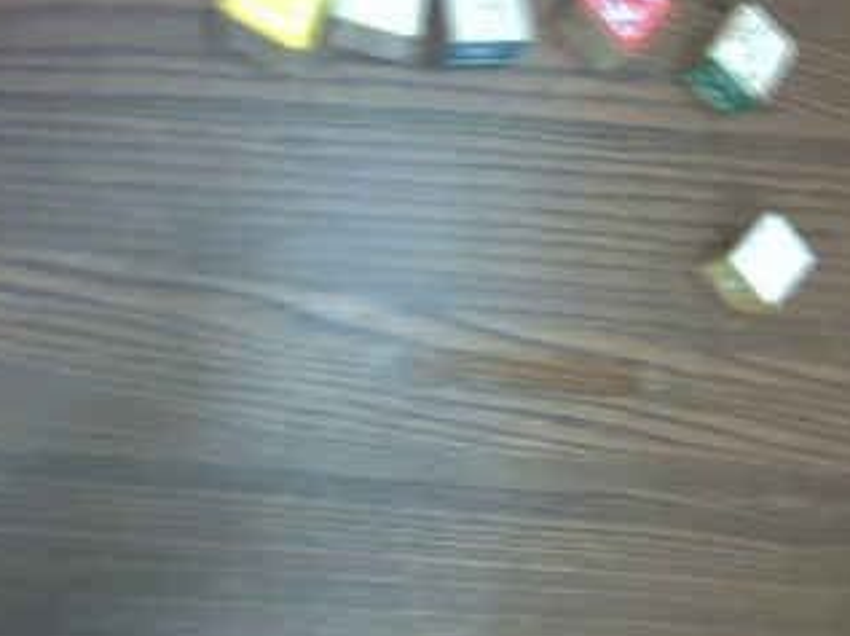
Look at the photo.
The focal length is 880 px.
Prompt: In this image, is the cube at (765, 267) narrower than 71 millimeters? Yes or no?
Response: Yes

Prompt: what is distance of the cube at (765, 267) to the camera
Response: Approx. 387 millimeters

